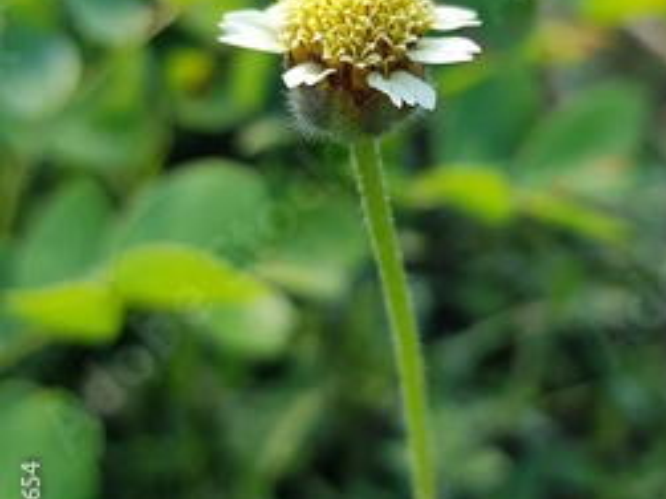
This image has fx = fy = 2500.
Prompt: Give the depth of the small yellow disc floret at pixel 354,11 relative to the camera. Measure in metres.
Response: 0.150 metres.

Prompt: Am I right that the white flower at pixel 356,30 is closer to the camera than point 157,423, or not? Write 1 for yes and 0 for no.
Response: 1

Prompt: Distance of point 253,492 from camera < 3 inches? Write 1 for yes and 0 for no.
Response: 0

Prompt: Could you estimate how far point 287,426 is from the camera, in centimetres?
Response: 20.3 centimetres.

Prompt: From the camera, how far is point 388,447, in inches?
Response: 8.2 inches.

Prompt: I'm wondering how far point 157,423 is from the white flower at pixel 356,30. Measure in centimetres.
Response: 6.6 centimetres.

